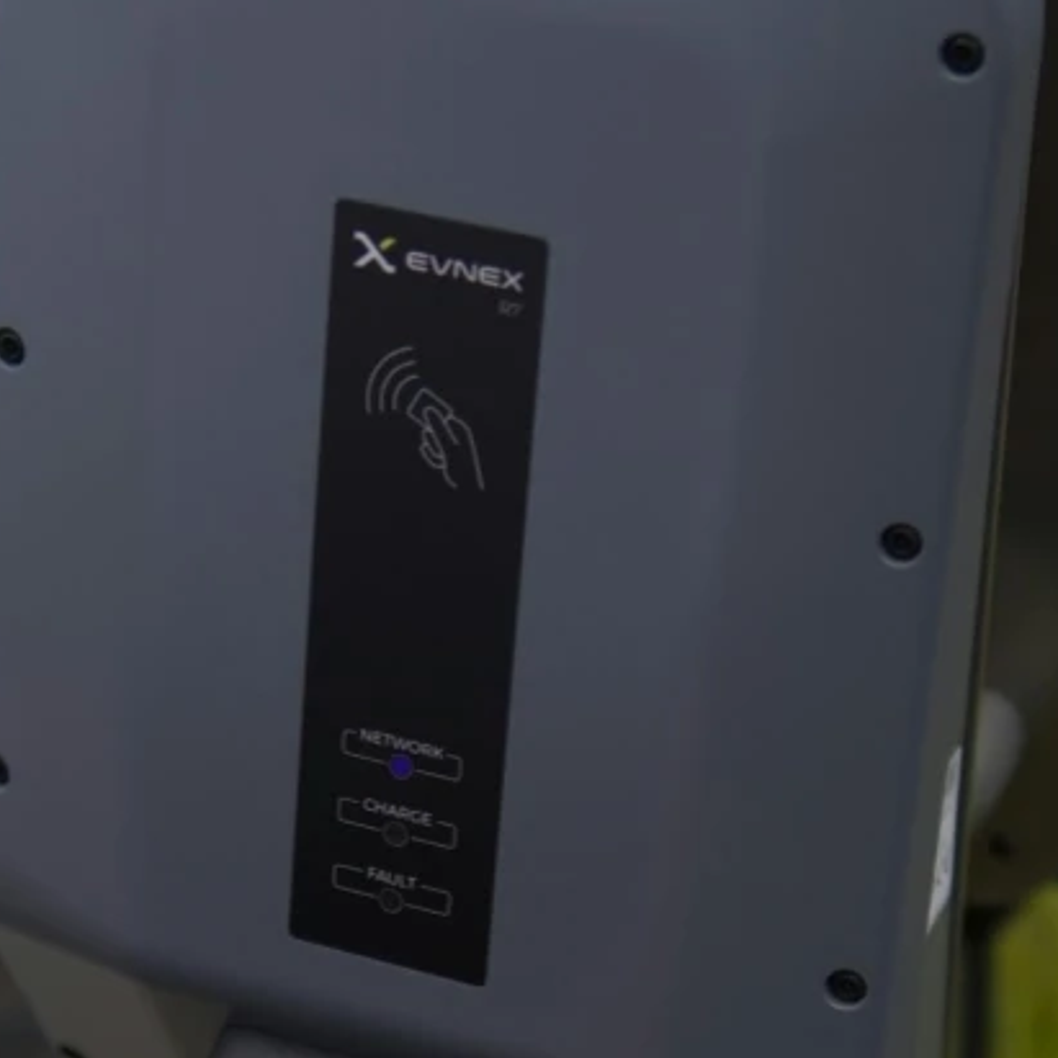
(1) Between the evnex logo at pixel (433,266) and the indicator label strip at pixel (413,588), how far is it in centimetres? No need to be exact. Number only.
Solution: 7
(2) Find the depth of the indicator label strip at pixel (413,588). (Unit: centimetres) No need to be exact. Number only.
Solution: 98
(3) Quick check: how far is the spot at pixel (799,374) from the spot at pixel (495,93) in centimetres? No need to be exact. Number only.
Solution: 8
